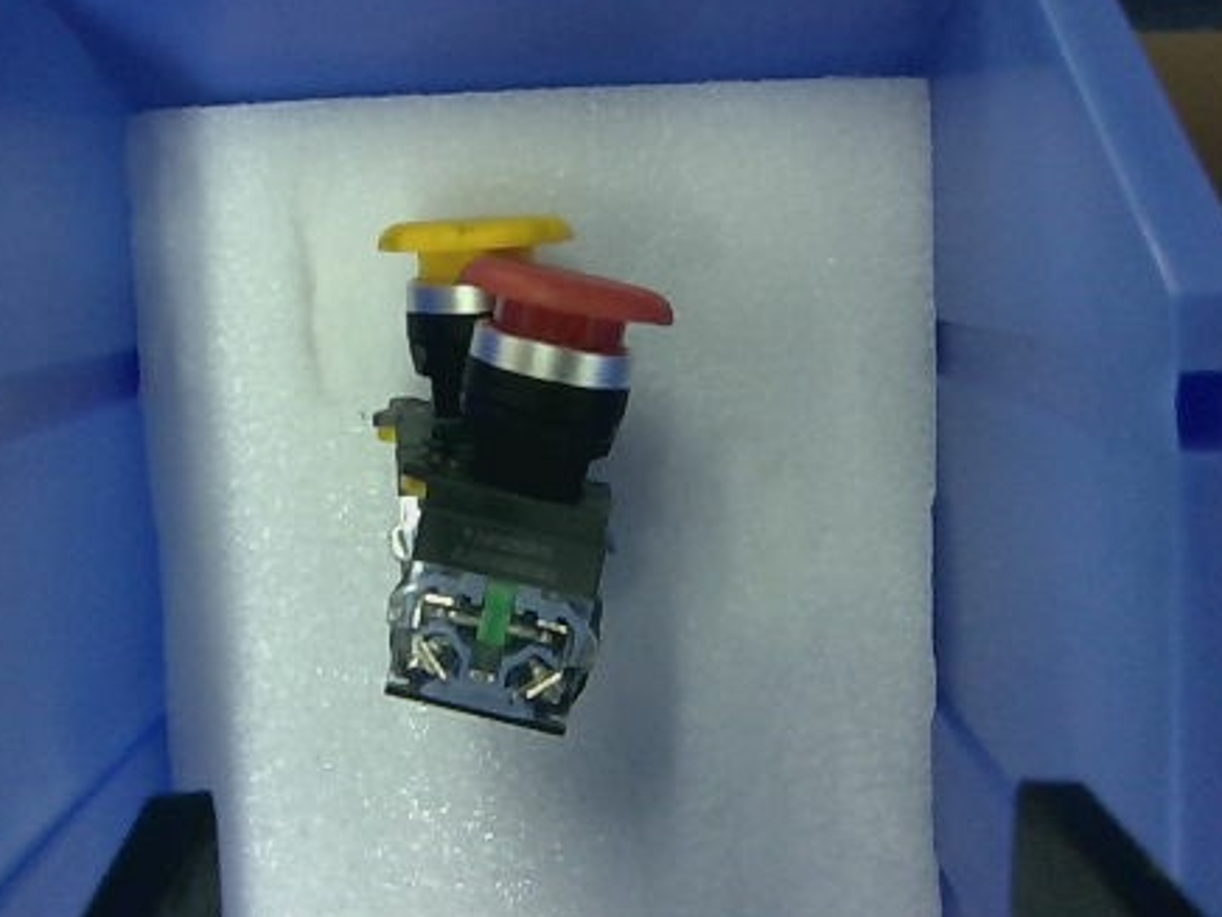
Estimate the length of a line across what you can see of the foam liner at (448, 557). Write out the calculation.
Physical span: about 16.6 cm
Edges: (165, 562), (930, 549)
Span in pixels = sqrt((930 - 165)^2 + (562 - 549)^2) = 765 px
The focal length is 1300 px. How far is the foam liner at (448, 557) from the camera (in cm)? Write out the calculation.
Depth = focal length * physical span / span in pixels = 1300 * 16.6 / 765 = 28.2 cm
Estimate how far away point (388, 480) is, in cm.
28.3
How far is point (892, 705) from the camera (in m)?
0.277
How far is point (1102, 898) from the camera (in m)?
0.121
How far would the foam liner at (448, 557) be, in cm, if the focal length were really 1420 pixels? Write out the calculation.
Depth = focal length * physical span / span in pixels = 1420 * 16.6 / 765 = 30.8 cm
